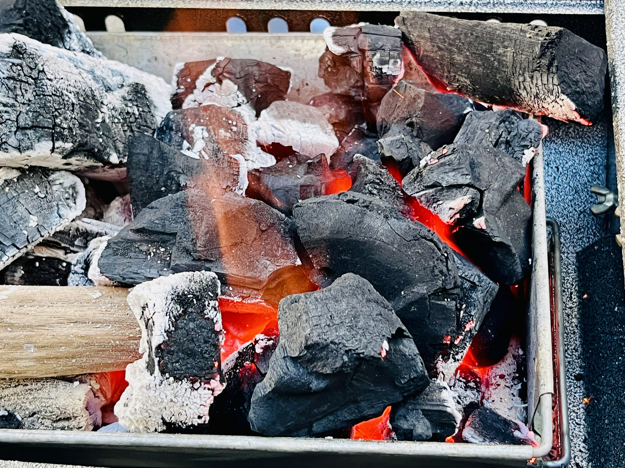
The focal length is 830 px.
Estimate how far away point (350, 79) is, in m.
0.59
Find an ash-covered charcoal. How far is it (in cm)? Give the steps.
Location: (509, 64)
Opposite edges: (397, 25), (603, 88)
Size in pixels = sqrt((603 - 397)^2 + (88 - 25)^2) = 215 px
Actual size ≈ 14.0 cm
Distance from the camera = focal length * actual size / size in pixels = 830 * 14.0 / 215 = 54.0 cm
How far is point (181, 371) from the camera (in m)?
0.45
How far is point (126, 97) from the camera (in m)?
0.57
